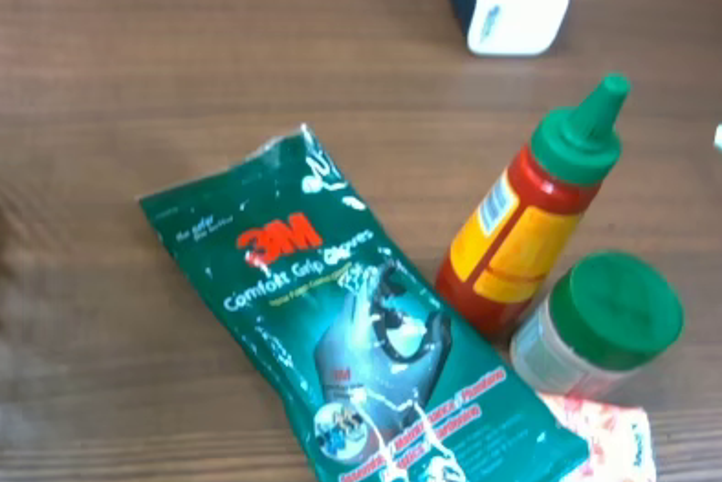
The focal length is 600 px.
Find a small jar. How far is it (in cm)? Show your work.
Pixel: (601, 327)
Opposite edges: (537, 389), (655, 272)
Span in the image = sqrt((655 - 537)**2 + (389 - 272)**2) = 166 px
Actual span ~ 9.2 cm
Distance from the camera = focal length * actual span / span in the image = 600 * 9.2 / 166 = 33.3 cm
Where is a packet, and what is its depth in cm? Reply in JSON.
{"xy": [378, 365], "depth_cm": 35.0}
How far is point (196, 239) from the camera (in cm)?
38.9
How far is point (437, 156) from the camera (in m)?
0.480
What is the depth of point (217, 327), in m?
0.376
